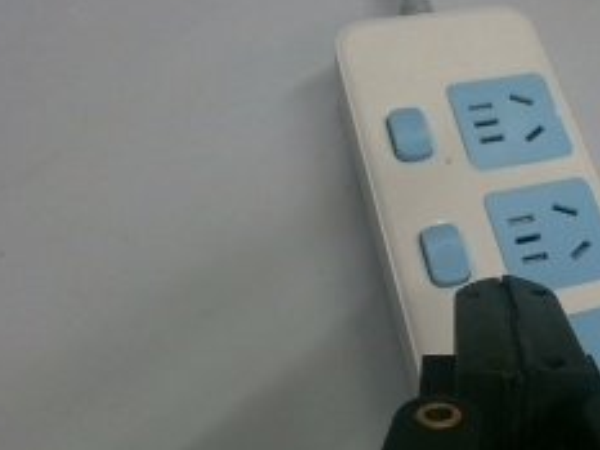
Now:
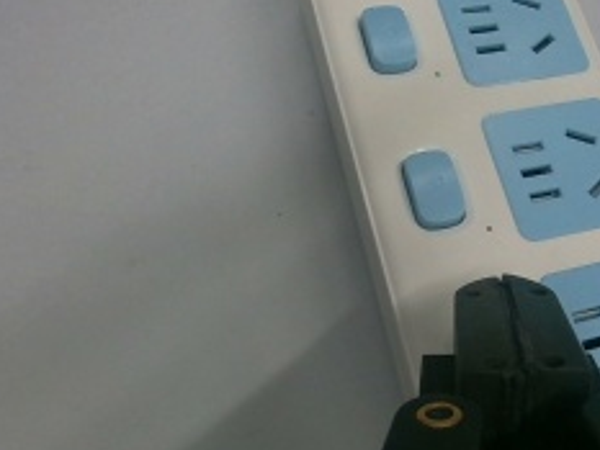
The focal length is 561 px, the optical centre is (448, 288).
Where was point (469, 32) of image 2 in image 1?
[475, 125]
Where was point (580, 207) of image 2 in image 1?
[564, 267]
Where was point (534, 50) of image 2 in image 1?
[527, 139]
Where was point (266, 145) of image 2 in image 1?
[310, 214]
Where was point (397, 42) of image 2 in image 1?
[416, 136]
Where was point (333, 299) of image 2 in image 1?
[363, 341]
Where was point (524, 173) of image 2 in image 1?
[517, 240]
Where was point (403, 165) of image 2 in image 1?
[420, 236]
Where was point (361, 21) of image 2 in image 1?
[388, 120]
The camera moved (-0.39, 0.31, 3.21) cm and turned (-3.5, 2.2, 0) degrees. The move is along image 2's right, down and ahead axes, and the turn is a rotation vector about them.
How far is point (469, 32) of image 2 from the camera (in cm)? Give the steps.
Match in image 1: (475, 125)
Lens distortion: small
Without the rotation = (475, 125) rotated by (3.5, -2.2, 0) degrees = (454, 87)
Shift in y = 87 - 32 = 55 px
Pixels from centre = 87 - 288 = -201 px
Depth = (focal length * move down - pixels from centre * move ahead) / shift = (561 * 0.31 - (-201) * 3.21) / 55 = (173.91 - (-645.21)) / 55 = 819.12 / 55 = 14.9 cm
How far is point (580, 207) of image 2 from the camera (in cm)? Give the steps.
Match in image 1: (564, 267)
Lens distortion: small
Without the rotation = (564, 267) rotated by (3.5, -2.2, 0) degrees = (542, 233)
Shift in x = 542 - 580 = -38 px
Pixels from centre = 542 - 448 = 94 px
Depth = (focal length * move right - pixels from centre * move ahead) / shift = (561 * (-0.39) - 94 * 3.21) / (-38) = (-218.79 - 301.74) / (-38) = -520.53 / (-38) = 13.7 cm
